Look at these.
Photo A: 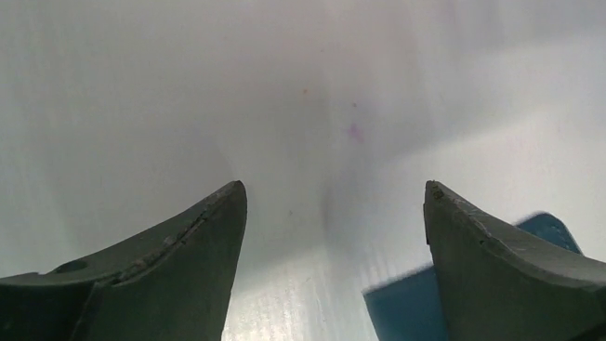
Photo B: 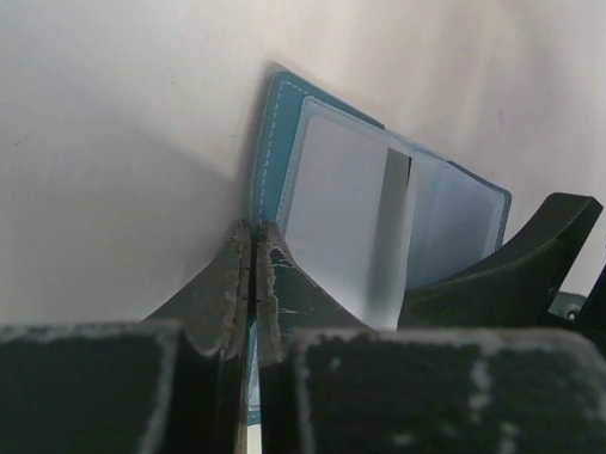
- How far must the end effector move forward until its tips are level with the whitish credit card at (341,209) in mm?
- About 23mm
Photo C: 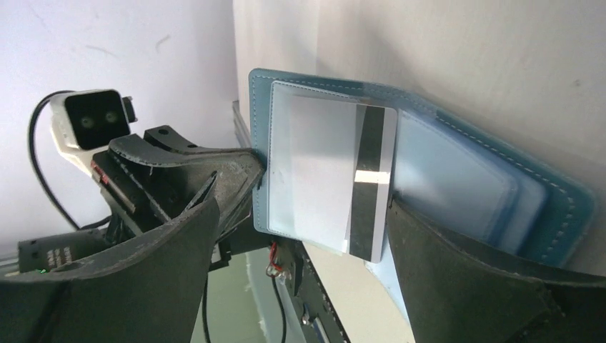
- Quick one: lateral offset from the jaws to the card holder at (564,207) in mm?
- Right by 69mm
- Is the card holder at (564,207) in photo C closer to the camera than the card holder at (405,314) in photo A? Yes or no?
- Yes
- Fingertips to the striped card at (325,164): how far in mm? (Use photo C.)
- About 24mm
